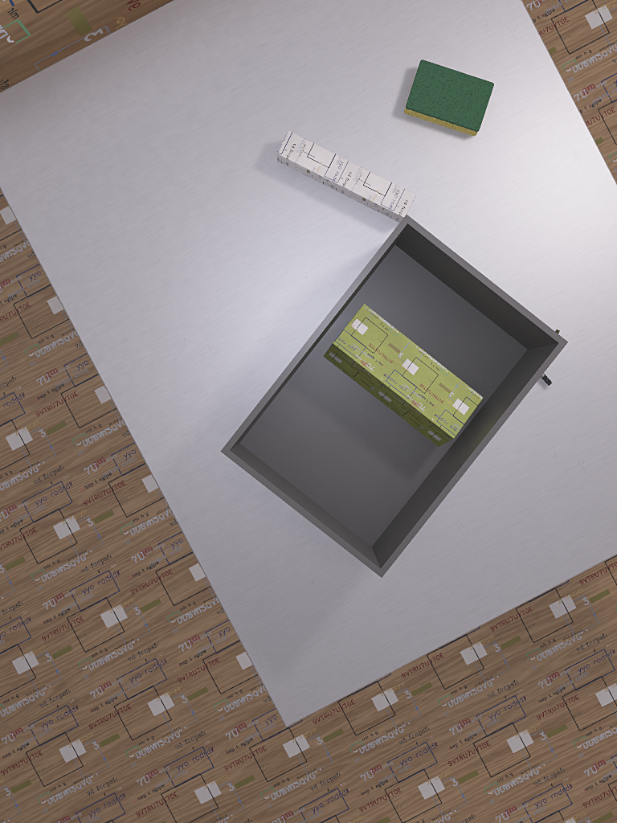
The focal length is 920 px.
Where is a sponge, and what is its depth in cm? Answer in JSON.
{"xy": [448, 97], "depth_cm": 129.4}
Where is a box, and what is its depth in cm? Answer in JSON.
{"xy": [403, 376], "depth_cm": 124.8}
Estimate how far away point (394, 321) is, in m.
1.327
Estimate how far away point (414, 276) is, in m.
1.325
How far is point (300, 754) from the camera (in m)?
2.022
